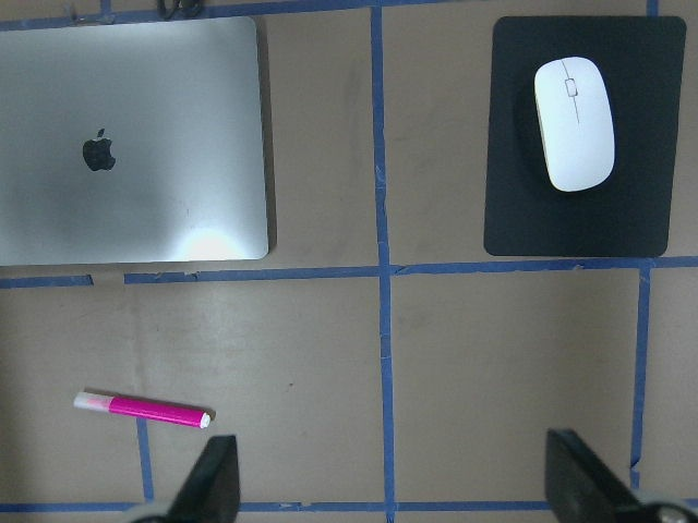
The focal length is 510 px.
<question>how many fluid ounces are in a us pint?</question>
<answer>there are 16 us fluid ounces in a us pint.</answer>
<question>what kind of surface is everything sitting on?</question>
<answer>it's a flat brownish surface divided into sections with strips of blue tape.</answer>
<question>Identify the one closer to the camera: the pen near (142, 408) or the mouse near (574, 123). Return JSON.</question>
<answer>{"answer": "mouse"}</answer>
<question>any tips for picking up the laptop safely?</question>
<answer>keep it closed, hold it firmly by the edges and keep it level so it doesn't slip or get scratched.</answer>
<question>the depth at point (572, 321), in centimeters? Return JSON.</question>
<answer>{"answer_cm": 47.3}</answer>
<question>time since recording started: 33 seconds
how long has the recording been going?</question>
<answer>33 seconds</answer>
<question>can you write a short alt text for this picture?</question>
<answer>a top-down view of a silver laptop, a pink marker and a white mouse on a black pad, laid out on a taped grid.</answer>
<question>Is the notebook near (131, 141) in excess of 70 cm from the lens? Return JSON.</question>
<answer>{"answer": false}</answer>
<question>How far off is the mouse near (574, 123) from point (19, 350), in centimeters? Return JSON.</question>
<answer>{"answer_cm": 56.6}</answer>
